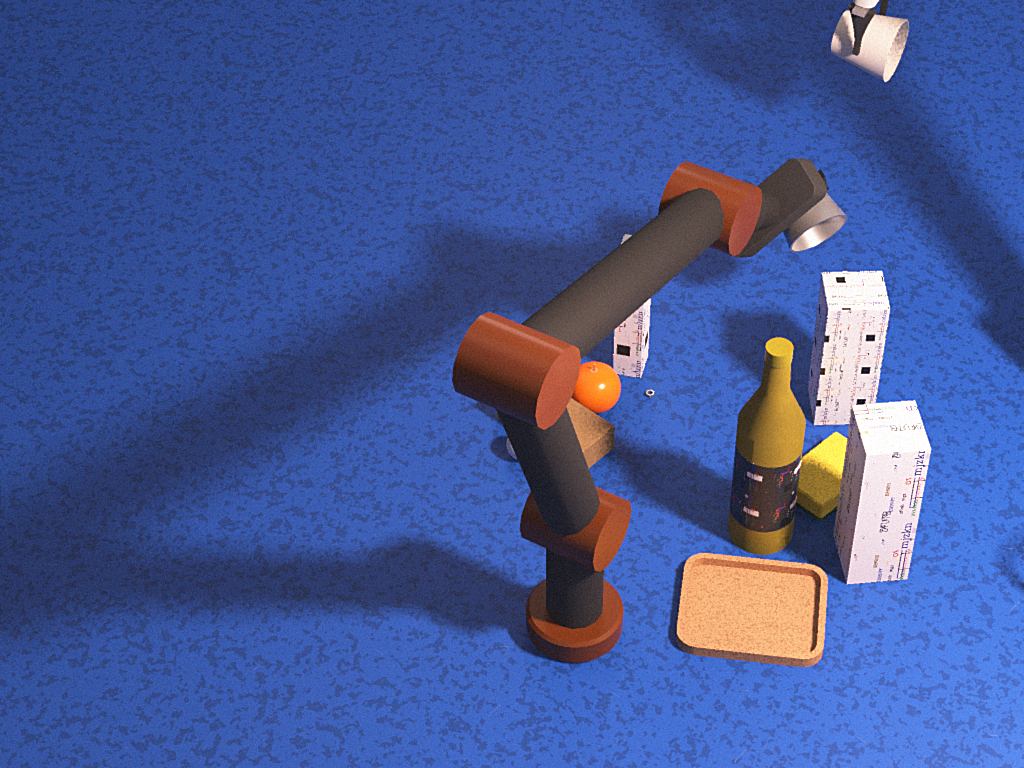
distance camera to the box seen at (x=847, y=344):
2.55 m.
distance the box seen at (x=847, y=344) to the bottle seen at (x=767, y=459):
0.24 m.
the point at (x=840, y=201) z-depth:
2.95 m.
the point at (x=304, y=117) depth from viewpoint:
3.09 m.
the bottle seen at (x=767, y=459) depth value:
2.38 m.
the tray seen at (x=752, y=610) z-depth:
2.43 m.
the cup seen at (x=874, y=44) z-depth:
2.72 m.
